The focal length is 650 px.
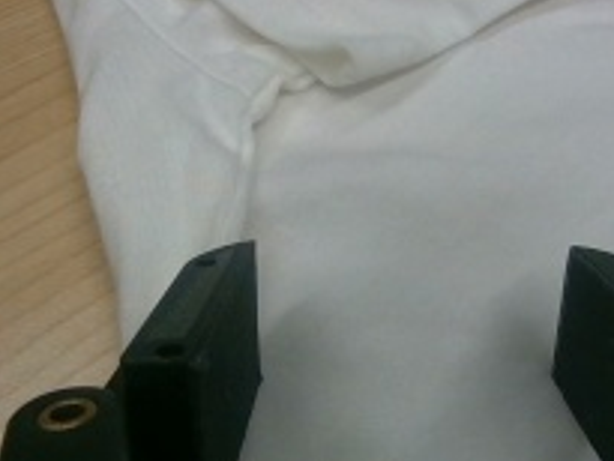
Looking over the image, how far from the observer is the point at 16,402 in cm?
10.8

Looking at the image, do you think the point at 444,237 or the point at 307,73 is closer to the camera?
the point at 444,237

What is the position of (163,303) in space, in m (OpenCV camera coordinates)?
(-0.017, 0.009, 0.079)

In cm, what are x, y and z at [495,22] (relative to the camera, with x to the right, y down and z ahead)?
(4.4, -4.9, 15.0)

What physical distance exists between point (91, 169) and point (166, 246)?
1.02 inches

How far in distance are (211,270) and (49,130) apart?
72 millimetres

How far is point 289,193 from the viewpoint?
5.03 inches

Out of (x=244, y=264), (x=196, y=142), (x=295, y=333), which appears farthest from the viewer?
(x=196, y=142)

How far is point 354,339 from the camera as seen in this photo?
0.111 m

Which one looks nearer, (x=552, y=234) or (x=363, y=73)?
(x=552, y=234)

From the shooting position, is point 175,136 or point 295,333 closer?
point 295,333

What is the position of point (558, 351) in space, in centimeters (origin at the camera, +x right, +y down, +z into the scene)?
(4.0, 1.9, 10.1)

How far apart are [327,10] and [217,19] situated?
25mm

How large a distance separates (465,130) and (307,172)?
3.5 cm

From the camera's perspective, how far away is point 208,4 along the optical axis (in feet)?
0.505

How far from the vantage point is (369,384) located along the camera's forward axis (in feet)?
0.349

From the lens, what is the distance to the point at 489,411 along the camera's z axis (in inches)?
4.05

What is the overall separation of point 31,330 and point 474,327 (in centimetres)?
7.7

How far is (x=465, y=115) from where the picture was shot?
0.137 m

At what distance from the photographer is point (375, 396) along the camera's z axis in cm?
10.5

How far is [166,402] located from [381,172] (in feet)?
0.248

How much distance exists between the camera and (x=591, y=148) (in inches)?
5.14

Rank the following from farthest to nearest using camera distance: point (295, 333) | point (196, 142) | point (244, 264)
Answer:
1. point (196, 142)
2. point (295, 333)
3. point (244, 264)
